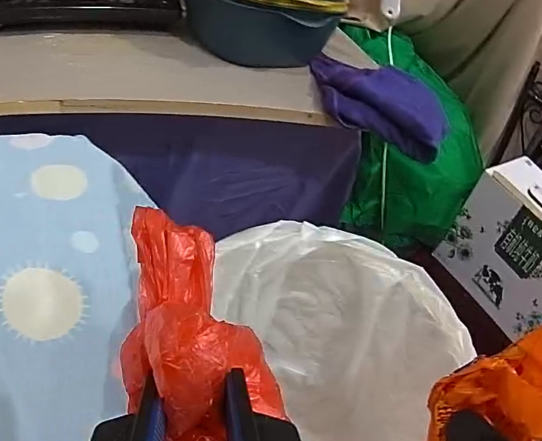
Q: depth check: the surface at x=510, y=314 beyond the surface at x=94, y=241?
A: Yep
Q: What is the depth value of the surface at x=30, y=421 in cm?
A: 22.6 centimeters
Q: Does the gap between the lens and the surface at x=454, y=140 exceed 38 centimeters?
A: Yep
